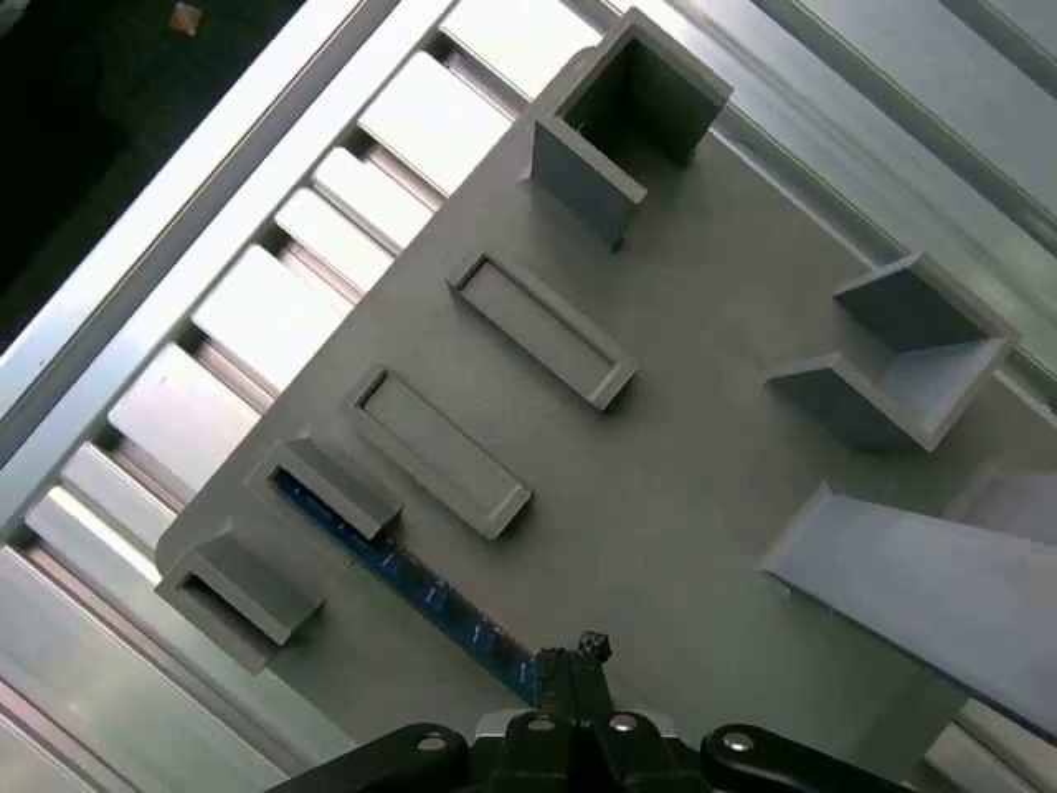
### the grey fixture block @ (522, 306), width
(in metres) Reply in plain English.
The span of the grey fixture block @ (522, 306) from edge to edge is 0.018 metres.

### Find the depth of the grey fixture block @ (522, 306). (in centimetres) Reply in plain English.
The depth of the grey fixture block @ (522, 306) is 18.5 centimetres.

